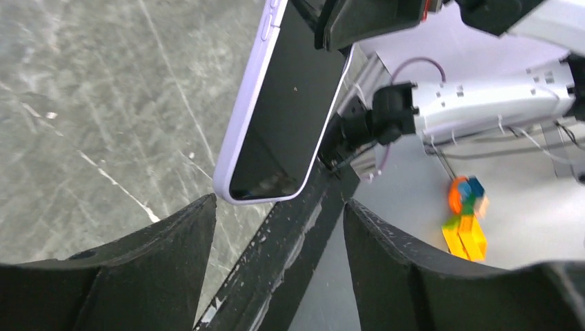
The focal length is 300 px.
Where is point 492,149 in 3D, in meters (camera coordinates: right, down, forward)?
(0.508, -0.046, 0.745)

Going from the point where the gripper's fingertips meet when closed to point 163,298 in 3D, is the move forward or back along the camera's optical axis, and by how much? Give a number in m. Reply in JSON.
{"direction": "back", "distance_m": 0.061}

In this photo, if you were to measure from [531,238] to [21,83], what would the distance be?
1.54 metres

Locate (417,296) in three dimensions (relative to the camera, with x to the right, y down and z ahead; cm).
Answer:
(2.6, 2.7, 6.1)

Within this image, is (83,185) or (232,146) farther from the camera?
(83,185)

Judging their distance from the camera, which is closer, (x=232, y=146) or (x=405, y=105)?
(x=232, y=146)

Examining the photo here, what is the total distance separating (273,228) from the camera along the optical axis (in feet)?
1.40

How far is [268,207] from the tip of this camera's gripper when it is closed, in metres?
0.29

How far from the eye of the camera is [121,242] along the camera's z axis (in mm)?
87

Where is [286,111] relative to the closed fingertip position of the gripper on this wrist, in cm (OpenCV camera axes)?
(0.3, -4.7, 1.1)

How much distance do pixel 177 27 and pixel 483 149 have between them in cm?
75.5

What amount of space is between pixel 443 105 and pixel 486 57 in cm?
32.2

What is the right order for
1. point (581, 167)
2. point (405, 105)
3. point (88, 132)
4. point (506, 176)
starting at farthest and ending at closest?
point (506, 176)
point (581, 167)
point (405, 105)
point (88, 132)

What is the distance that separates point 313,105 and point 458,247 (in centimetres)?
77.4

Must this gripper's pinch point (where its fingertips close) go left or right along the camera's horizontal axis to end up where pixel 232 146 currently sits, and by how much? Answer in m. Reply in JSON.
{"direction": "left", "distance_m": 0.022}

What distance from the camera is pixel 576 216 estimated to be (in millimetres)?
1001

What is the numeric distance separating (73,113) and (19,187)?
0.08m

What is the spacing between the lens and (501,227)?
1.18m

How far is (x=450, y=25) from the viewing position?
63.8cm

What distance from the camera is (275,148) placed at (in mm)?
164

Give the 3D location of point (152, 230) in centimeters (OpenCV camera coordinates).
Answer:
(-4.5, 2.1, 9.6)

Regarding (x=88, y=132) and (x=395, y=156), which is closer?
(x=88, y=132)

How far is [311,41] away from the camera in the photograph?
0.16 m

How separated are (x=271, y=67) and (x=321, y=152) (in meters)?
0.39

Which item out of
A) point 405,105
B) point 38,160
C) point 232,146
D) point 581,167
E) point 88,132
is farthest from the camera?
point 581,167

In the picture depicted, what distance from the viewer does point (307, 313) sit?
0.43m

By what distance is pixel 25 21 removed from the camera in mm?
288
